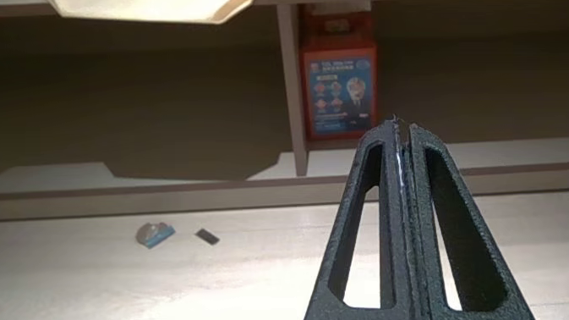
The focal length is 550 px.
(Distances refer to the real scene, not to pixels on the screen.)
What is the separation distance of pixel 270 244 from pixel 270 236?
18mm

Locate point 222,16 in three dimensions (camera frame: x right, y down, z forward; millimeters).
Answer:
(-80, -193, 757)

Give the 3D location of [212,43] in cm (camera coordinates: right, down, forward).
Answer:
(-16.8, -28.2, 136.5)

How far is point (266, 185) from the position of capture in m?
1.012

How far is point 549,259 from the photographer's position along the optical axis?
0.886 meters

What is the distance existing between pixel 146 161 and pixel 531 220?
0.724 m

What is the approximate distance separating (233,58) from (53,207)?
0.511 m

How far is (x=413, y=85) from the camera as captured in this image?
1180 mm

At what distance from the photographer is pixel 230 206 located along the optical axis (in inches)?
41.28

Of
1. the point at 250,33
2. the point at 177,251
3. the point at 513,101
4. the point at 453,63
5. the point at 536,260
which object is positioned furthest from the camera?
the point at 250,33

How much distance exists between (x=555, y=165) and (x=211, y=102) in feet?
2.303

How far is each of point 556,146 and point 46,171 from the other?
963 millimetres

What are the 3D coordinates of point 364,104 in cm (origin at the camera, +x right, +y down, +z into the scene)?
(15.2, -10.4, 101.5)

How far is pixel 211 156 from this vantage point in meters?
1.064

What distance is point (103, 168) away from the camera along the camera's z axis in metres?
1.072

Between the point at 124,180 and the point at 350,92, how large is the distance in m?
0.442

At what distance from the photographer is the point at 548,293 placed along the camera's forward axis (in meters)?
0.838

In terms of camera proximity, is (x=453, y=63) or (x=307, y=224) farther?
(x=453, y=63)

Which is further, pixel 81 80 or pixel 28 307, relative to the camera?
pixel 81 80

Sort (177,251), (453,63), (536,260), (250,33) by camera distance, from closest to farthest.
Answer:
(536,260), (177,251), (453,63), (250,33)

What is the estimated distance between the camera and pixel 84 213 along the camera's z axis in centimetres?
107.1

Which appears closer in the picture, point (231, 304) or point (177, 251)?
point (231, 304)

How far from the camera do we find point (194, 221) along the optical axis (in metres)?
1.045
